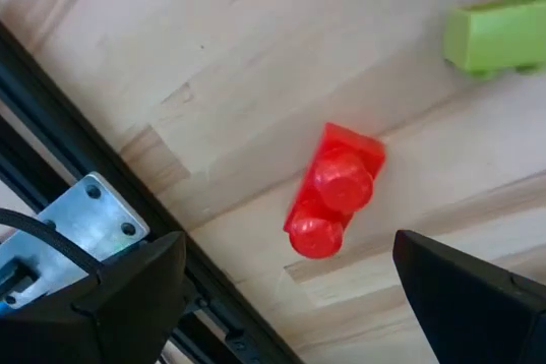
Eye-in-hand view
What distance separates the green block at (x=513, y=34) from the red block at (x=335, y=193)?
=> 8.3 centimeters
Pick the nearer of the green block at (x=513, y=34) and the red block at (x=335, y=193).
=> The green block
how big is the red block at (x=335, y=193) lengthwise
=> 6.6 centimeters
